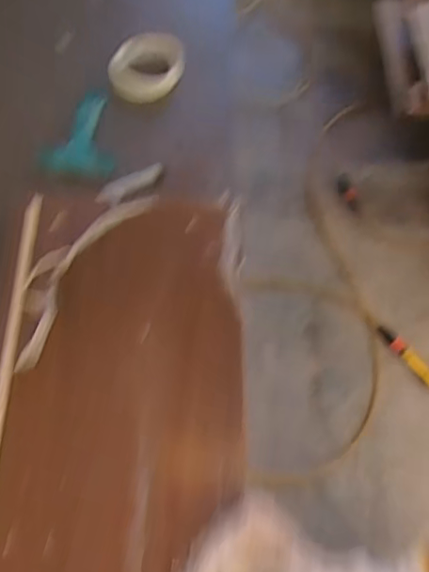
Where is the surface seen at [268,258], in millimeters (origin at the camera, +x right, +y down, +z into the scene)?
(132, -66, 1400)

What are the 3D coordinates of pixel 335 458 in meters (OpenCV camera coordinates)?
(0.260, 0.371, 1.204)

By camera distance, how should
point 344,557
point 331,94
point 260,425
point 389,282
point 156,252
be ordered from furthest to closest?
1. point 331,94
2. point 389,282
3. point 260,425
4. point 156,252
5. point 344,557

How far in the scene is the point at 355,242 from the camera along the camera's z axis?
1439mm

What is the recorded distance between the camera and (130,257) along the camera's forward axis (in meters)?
0.596

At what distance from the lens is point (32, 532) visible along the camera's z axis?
464mm

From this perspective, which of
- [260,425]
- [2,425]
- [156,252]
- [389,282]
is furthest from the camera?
[389,282]

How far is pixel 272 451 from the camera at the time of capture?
1200 millimetres

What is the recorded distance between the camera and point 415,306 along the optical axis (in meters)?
1.388

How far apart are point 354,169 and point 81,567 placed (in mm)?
1337

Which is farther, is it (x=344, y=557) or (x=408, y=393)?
(x=408, y=393)

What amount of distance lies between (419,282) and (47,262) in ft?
3.522

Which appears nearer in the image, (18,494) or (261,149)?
(18,494)

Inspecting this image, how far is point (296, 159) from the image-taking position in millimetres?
1705

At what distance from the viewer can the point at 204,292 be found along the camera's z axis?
0.609 meters

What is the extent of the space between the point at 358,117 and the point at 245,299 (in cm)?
66.6

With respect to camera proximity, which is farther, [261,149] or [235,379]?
[261,149]

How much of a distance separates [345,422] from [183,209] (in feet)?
2.679

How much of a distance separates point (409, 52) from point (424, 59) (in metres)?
0.046

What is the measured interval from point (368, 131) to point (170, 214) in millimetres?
1213

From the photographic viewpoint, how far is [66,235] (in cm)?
61.4

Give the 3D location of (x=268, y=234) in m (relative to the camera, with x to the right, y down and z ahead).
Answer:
(0.132, -0.124, 1.413)

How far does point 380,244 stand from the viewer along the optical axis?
1442 millimetres
